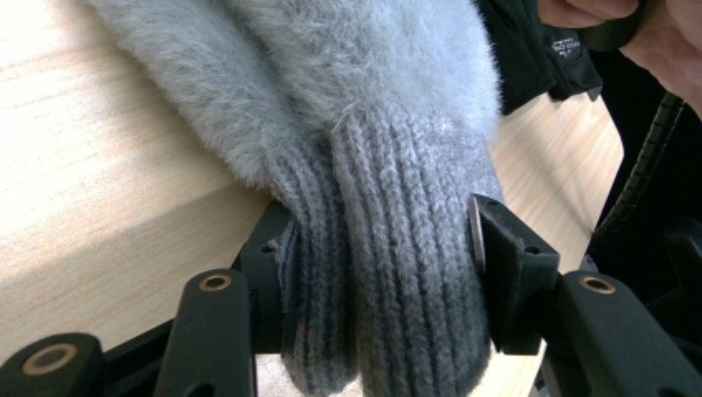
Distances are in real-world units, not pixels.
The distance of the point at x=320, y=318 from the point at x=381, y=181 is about 3.4 cm.
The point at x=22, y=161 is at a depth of 8.8 cm.
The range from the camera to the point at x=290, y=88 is 9.0 cm.
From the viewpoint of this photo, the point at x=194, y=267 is 10.6 cm away.
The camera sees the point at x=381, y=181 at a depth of 7.9 cm.
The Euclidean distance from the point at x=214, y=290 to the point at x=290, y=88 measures 5.2 cm.
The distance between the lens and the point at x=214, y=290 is 6.3 cm.
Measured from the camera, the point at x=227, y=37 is 8.9 cm away.
